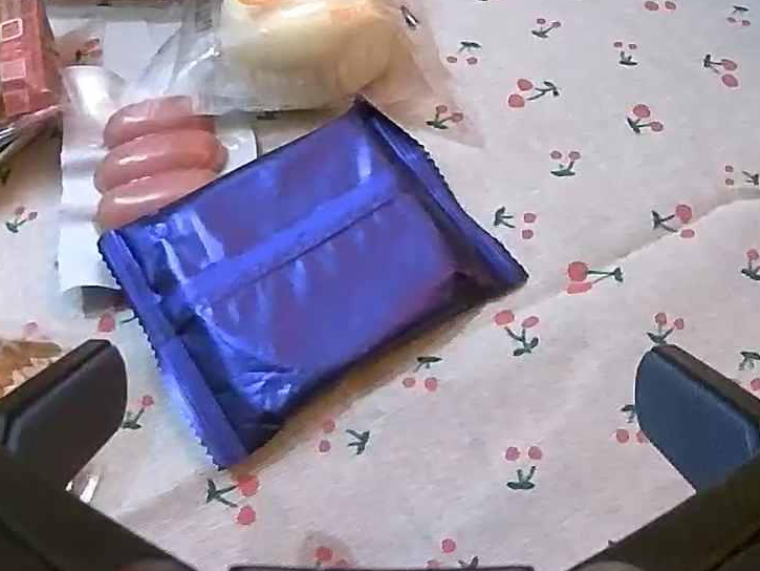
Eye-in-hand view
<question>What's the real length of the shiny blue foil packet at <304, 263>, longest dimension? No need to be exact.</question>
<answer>101 mm</answer>
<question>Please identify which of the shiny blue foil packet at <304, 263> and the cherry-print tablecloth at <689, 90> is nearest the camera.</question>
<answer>the shiny blue foil packet</answer>
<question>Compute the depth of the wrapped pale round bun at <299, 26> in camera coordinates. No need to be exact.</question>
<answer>244 mm</answer>
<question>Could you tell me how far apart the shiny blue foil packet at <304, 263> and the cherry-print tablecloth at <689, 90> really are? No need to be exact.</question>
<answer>154 mm</answer>
